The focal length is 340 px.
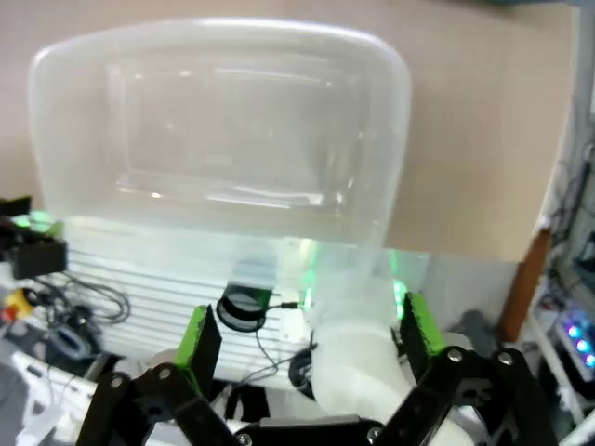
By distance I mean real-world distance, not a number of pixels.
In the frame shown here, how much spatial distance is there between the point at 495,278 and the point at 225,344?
1.237 m

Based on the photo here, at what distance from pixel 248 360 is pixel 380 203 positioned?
0.507 m

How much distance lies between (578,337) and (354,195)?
1775mm

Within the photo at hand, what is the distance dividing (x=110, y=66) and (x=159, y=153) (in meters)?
0.120

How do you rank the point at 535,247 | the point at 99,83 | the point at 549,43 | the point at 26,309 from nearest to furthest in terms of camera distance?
the point at 549,43
the point at 99,83
the point at 26,309
the point at 535,247

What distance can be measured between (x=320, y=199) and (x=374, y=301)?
16.7cm

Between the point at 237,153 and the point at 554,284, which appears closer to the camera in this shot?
the point at 237,153

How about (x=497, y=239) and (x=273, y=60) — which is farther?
(x=497, y=239)

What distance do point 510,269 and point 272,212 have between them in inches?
54.63

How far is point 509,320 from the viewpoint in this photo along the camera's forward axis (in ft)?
4.445

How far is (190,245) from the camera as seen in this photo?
0.569 m

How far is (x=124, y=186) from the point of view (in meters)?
0.368

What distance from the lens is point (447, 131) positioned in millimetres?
305

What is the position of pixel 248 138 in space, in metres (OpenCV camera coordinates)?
(-0.050, -0.092, 0.330)

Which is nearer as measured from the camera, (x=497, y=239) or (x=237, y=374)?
(x=497, y=239)

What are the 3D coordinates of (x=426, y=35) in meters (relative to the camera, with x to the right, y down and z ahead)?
(0.122, -0.184, 0.266)

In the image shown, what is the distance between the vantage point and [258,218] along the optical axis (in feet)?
1.213

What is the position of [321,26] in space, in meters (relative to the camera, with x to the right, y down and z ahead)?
(0.021, -0.188, 0.271)

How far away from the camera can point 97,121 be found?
332 mm

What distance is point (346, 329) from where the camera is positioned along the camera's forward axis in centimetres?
39.7

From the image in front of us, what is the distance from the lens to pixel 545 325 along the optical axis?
4.592ft

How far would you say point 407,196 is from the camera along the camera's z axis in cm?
34.1

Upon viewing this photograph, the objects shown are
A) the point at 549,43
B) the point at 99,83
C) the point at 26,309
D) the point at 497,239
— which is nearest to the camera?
the point at 549,43
